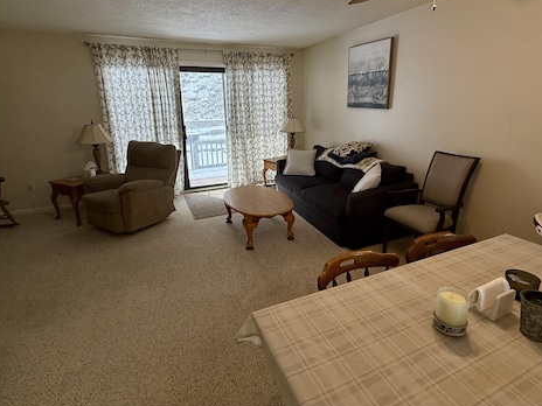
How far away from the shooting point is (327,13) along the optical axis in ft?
9.69

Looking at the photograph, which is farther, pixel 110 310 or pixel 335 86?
pixel 335 86

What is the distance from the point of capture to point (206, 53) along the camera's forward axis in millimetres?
4524

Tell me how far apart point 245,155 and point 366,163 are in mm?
2357

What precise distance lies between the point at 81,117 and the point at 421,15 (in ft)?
14.7

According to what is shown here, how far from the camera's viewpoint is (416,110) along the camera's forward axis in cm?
305

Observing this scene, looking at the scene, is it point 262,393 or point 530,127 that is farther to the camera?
point 530,127

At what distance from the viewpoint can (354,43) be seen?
12.2 ft

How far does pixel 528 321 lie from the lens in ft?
2.78

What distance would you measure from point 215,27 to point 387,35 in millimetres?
2071

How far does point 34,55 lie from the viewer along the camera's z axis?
3.78 meters

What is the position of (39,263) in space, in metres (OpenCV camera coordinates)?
(-2.18, 0.55, 2.97)

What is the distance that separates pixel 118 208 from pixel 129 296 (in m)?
1.27

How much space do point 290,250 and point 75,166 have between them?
11.2ft

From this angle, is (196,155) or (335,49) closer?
(335,49)

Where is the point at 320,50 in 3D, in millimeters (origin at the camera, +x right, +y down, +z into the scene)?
(819, -2482, 4508)

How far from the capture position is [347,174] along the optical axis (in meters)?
3.69

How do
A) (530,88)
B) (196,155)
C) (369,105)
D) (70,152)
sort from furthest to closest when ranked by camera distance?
1. (196,155)
2. (70,152)
3. (369,105)
4. (530,88)

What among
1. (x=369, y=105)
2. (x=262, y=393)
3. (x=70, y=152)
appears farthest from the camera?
(x=70, y=152)

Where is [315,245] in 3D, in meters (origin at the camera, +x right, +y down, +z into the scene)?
(0.49, 0.44, 3.12)

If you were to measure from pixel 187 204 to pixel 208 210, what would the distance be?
49cm

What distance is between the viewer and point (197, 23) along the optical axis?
332cm

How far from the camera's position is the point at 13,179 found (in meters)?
4.09
